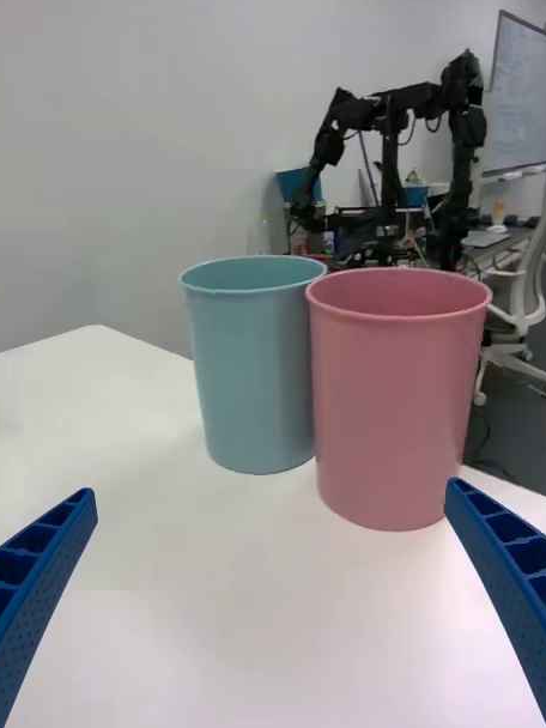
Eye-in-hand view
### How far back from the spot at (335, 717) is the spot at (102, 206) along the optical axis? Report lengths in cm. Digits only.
122

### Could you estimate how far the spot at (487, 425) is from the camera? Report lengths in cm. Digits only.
210

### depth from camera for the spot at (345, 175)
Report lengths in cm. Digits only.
246

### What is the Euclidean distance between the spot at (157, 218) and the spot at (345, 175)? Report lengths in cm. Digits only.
120

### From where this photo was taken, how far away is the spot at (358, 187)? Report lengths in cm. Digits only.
256

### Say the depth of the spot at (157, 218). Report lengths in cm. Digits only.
170

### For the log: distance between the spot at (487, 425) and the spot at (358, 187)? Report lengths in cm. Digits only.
141

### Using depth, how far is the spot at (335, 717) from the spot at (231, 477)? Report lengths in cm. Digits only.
27

